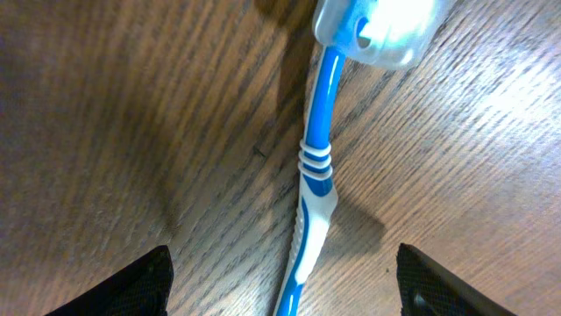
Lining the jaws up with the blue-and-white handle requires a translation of 0.5 inches to the right and 1.0 inches up.
